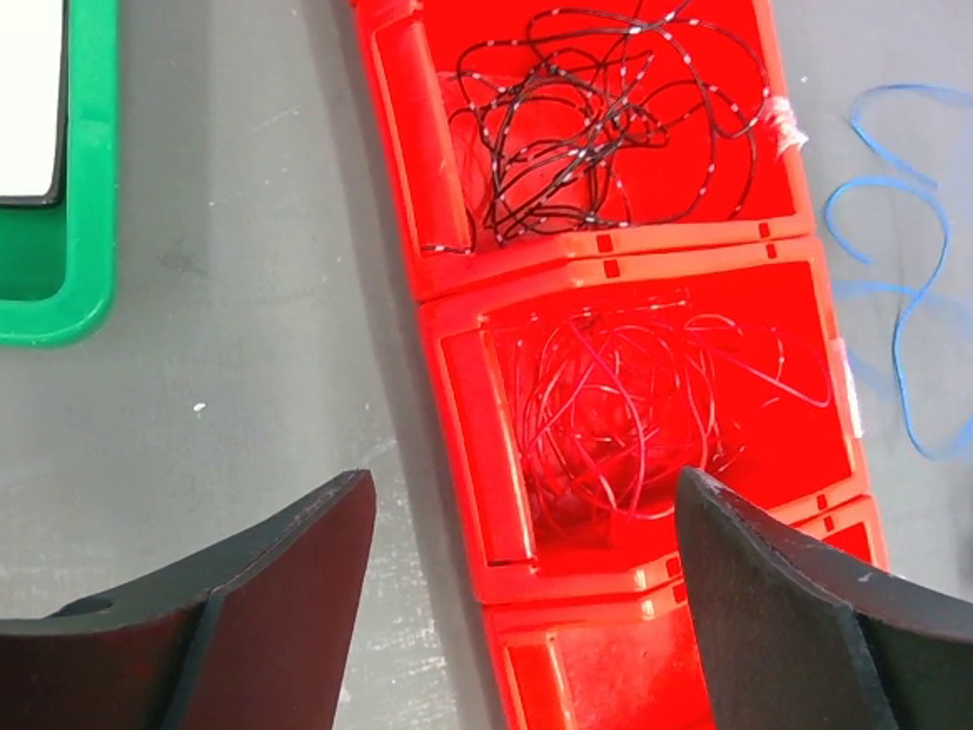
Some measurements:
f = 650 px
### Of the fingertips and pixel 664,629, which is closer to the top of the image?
The fingertips.

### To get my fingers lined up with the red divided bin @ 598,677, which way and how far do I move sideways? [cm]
Right 3.8 cm.

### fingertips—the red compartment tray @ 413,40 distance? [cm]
19.0 cm.

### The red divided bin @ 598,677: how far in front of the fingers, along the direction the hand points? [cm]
1.8 cm.

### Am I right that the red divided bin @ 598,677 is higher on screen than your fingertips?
No.

